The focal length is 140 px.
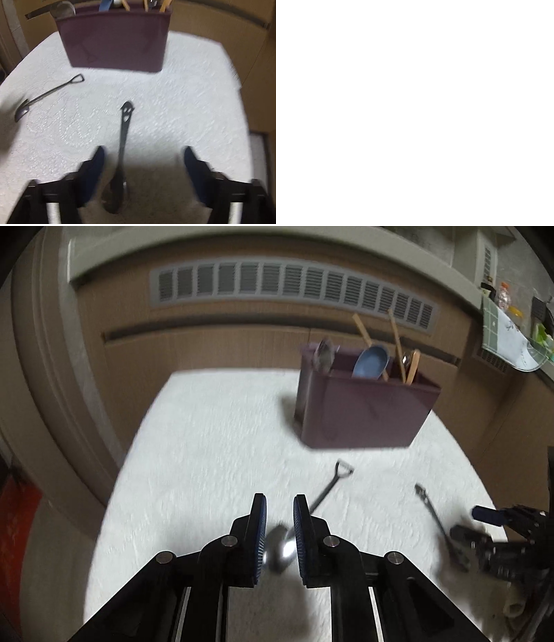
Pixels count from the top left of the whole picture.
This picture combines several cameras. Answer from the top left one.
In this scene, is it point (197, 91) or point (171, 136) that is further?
point (197, 91)

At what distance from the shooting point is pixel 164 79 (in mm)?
218

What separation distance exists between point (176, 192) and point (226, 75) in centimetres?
22.9

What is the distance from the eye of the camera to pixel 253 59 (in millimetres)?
311

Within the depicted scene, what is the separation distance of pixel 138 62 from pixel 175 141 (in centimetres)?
13.3

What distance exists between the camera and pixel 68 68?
24.5 cm

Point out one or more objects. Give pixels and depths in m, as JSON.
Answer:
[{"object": "smiley-handled spoon", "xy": [119, 175], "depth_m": 0.135}]

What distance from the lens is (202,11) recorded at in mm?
267

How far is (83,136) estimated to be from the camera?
0.16 meters

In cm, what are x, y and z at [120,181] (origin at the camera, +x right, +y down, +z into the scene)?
(-1.8, 7.2, 13.1)

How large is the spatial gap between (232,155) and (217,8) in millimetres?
361

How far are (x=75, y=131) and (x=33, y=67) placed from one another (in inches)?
9.61

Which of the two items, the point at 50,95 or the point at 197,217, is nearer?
the point at 197,217

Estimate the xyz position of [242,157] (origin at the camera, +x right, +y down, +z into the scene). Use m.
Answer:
(0.134, 0.060, 0.136)

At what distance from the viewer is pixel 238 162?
0.437ft

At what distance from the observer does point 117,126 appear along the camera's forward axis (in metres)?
0.17

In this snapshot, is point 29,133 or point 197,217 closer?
point 197,217

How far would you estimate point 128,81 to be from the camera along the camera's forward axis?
0.22 m
